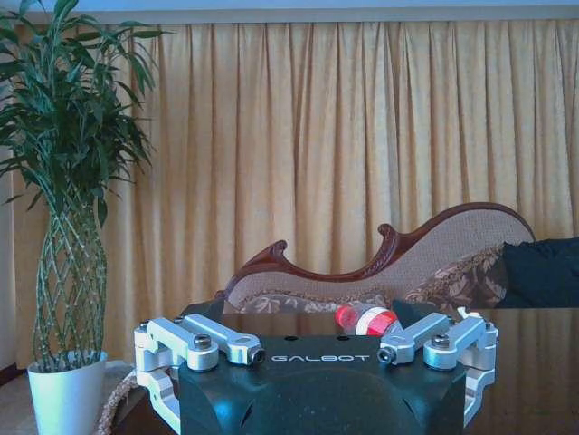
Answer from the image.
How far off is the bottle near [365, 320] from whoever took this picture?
around 17.7 in
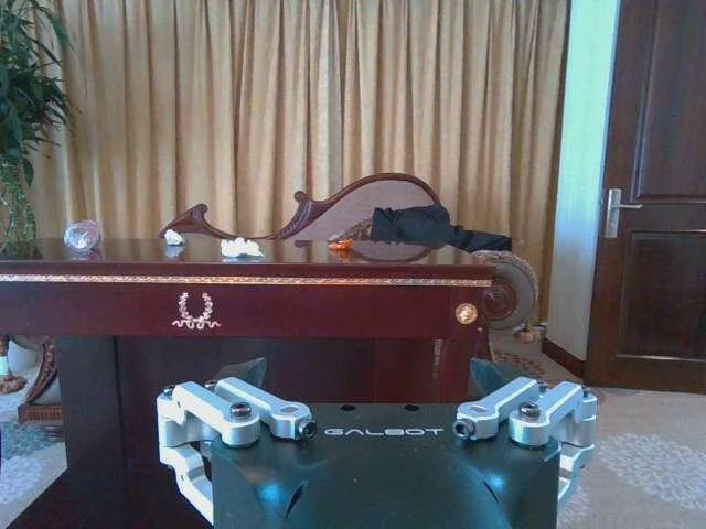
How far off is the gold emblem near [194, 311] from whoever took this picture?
around 33.3 in
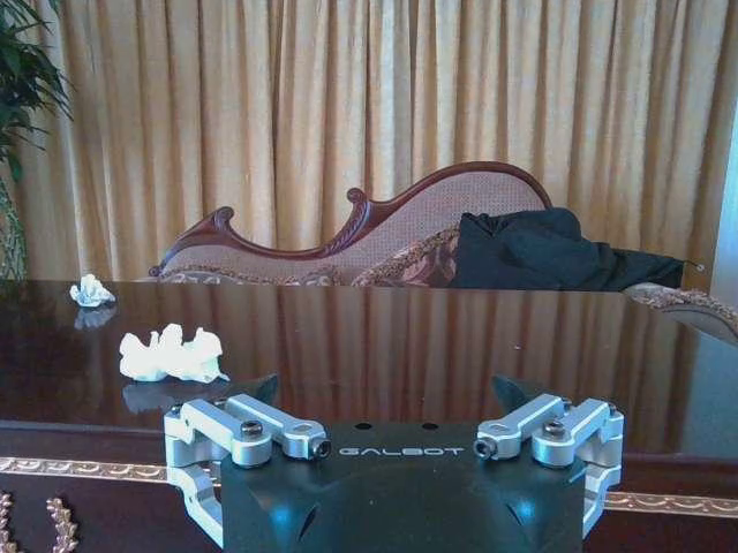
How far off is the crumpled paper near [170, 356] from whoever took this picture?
around 14.0 in
